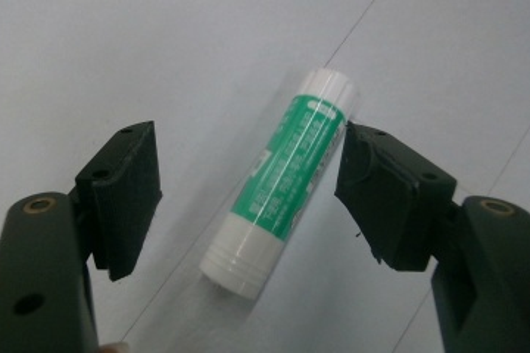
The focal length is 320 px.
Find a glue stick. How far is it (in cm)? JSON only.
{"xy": [280, 180], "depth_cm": 12.2}
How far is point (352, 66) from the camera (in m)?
0.154
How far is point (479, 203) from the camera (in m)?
0.074
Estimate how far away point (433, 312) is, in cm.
13.2
